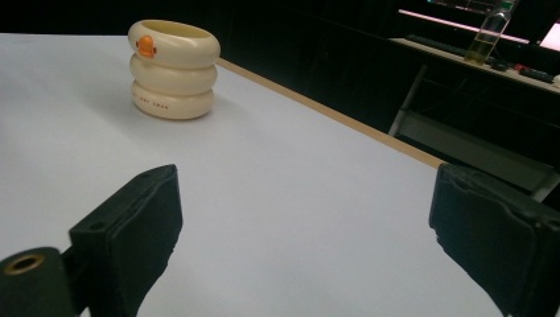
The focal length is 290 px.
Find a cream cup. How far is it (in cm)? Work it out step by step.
Location: (175, 70)
Edge pixels: (130, 70), (215, 70)
Size in pixels = 215 - 130 = 85 px
True size: about 9.8 cm
Depth = focal length * true size / size in pixels = 290 * 9.8 / 85 = 33.4 cm
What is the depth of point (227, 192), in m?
0.266
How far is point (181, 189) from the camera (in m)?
0.255
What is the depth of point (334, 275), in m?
0.214
